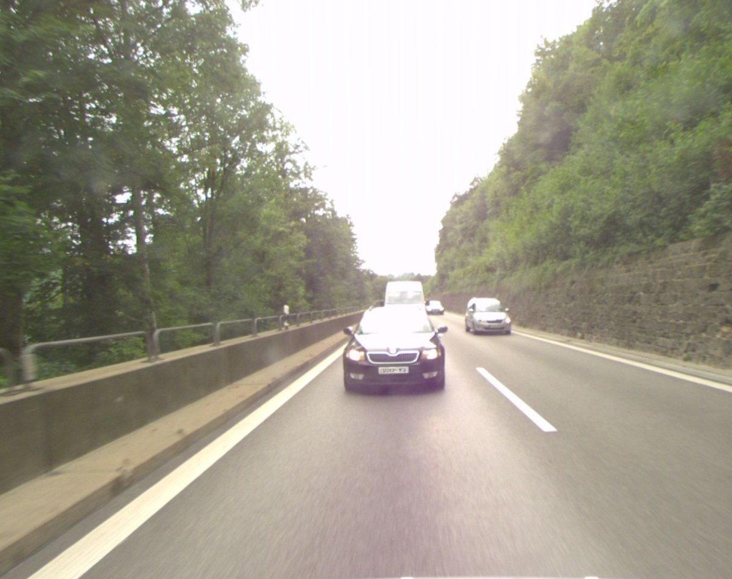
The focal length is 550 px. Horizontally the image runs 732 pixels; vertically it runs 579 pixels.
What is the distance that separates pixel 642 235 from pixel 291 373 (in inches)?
427

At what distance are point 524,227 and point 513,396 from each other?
31.4m

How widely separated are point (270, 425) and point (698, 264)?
10.3 meters

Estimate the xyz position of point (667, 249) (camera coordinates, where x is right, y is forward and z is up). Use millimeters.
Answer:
(7991, 13799, 1040)

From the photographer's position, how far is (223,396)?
9418 millimetres

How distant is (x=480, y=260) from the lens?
50.4 metres

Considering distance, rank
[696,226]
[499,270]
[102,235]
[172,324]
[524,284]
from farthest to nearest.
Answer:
[499,270] > [524,284] > [102,235] > [172,324] > [696,226]

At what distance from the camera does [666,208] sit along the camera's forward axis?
14387 millimetres

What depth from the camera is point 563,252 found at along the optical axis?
2344 centimetres

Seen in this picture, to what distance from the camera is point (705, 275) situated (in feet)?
38.1

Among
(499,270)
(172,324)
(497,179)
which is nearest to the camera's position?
(172,324)

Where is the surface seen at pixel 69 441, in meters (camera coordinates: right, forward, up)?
(-2.71, 5.25, -1.41)

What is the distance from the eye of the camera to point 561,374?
1133cm

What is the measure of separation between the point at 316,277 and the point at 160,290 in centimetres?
3241

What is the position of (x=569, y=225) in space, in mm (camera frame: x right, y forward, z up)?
(8768, 22757, 2710)

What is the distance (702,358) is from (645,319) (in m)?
10.8

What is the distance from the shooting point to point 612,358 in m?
13.7

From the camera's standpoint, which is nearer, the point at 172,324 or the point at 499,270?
the point at 172,324

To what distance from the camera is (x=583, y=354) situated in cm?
1500

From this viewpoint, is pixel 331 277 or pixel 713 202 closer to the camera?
pixel 713 202

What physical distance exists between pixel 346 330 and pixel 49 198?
15282 millimetres

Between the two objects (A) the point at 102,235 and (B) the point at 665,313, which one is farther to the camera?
(A) the point at 102,235

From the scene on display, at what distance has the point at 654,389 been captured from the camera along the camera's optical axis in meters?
9.11
